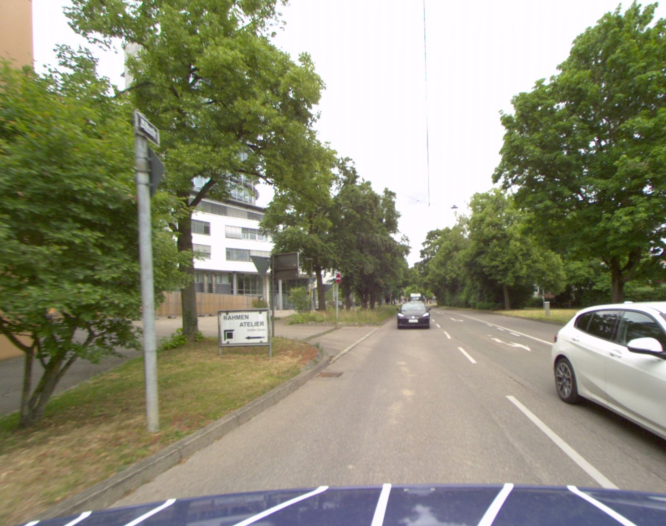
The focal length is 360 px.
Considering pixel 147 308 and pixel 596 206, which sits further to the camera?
pixel 596 206

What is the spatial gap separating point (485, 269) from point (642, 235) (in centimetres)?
2034

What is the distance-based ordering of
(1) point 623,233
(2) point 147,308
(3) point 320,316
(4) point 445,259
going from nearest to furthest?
(2) point 147,308 < (1) point 623,233 < (3) point 320,316 < (4) point 445,259

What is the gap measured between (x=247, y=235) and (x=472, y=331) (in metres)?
49.4

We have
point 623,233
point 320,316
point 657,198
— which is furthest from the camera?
point 320,316

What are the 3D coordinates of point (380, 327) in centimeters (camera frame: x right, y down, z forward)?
(296, 388, 2106)

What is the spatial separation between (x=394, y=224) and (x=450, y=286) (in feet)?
104

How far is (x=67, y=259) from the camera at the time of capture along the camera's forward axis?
16.0ft

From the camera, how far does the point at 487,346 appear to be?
11.8m

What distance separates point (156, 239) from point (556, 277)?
37.5 metres

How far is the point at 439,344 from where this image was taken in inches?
514

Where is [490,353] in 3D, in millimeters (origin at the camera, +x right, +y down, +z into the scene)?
(4902, 2769, 10286)

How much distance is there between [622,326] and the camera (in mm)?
3594

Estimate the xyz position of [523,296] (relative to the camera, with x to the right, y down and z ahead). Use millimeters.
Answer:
(21642, 3704, 37794)

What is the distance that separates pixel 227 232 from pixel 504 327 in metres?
48.6

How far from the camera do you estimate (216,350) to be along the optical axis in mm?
8565

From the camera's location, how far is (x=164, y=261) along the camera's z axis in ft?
17.6

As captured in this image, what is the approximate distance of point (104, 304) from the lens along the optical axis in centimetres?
431

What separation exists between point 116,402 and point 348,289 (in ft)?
84.3

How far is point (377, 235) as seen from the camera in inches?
1137

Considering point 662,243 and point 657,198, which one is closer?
point 662,243

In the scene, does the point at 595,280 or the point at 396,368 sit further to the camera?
the point at 595,280

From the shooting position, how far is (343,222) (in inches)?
997
